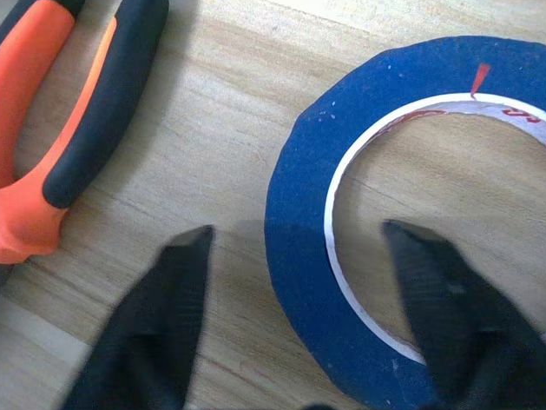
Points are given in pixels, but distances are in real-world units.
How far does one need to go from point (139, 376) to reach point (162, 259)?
0.027 meters

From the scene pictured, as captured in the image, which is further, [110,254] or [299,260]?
[110,254]

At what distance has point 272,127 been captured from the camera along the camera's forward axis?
121 mm

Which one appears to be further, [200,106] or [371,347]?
[200,106]

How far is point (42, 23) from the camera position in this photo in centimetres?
12.2

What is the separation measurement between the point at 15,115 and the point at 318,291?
0.124 metres

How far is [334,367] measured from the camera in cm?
9.7

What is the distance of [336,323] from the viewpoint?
99 millimetres

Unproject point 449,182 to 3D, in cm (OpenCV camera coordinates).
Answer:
(5.7, -0.7, 11.1)

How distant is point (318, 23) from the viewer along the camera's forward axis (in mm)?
123

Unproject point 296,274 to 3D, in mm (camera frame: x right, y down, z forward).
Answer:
(7, 21, 102)

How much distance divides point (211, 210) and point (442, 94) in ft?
0.269

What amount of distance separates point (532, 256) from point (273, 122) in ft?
0.306

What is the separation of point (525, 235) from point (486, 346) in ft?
0.188

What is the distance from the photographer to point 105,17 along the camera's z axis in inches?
5.17

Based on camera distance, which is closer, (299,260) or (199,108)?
(299,260)

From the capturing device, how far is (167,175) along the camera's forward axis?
0.123m

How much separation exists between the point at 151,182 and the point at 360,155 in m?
0.074

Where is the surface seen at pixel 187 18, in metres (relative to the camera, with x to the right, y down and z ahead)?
(-0.032, -0.071, 0.129)

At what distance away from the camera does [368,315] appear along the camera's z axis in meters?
0.098

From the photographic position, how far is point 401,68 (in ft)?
0.342
